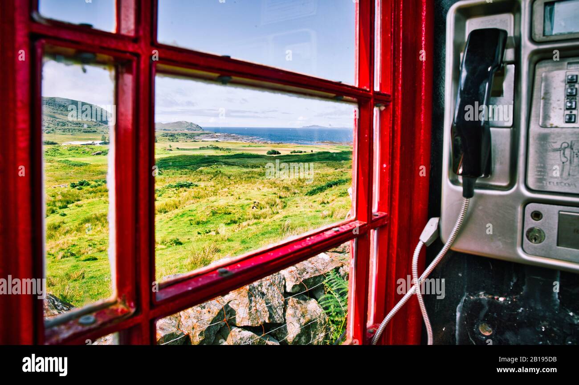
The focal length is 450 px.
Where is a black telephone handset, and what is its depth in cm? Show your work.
Location: (472, 103)
Opposite edges: (463, 196), (486, 28)
Size in pixels = √((486 - 463)² + (196 - 28)²) = 170 px
Real size ≈ 21.3 cm
Distance from the camera = focal length · real size / size in pixels = 450 · 21.3 / 170 = 56.4 cm
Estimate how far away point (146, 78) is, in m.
0.40
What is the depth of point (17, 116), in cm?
36.6
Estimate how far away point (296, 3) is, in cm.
59.4
